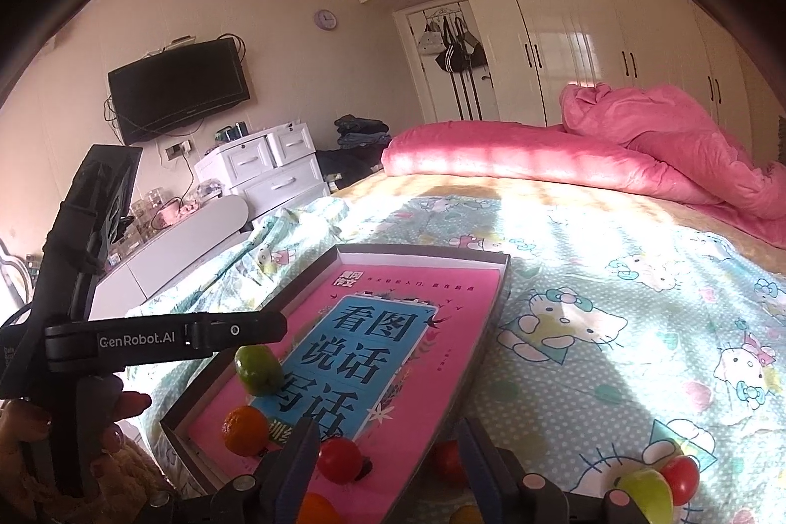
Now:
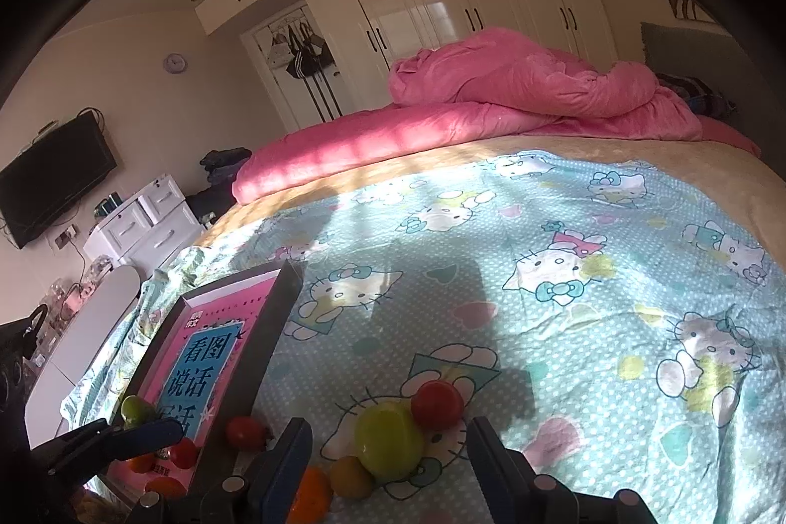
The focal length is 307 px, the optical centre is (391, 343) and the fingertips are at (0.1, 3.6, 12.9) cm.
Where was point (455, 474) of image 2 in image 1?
out of view
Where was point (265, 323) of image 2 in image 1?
[491, 324]
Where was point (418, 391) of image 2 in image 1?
[667, 463]
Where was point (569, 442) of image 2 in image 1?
out of view
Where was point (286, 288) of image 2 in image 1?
[502, 289]
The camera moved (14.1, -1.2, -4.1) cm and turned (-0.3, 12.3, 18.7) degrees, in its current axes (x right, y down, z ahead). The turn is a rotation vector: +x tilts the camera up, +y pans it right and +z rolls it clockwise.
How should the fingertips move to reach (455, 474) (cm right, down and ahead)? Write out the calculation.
In image 1: out of view, so can't triangulate
Estimated depth: about 16.1 cm
Right of the camera: about 3.6 cm
Down from the camera: about 7.5 cm
From the fingertips = (right, down, depth) - fingertips = (3.6, 7.5, 16.1) - (0.1, 3.6, 12.9) = (3.5, 3.9, 3.2) cm
If I closed now, would that point be between the fingertips? no
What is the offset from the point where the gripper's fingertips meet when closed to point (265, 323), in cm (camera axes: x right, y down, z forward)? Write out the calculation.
In image 1: (491, 324)
Lens distortion: too large to triangulate
Estimated depth: about 27.8 cm
Right of the camera: about -12.2 cm
Down from the camera: about -1.9 cm
From the fingertips = (right, down, depth) - fingertips = (-12.2, -1.9, 27.8) - (0.1, 3.6, 12.9) = (-12.3, -5.5, 14.9) cm
If I closed now, would that point be between the fingertips? no
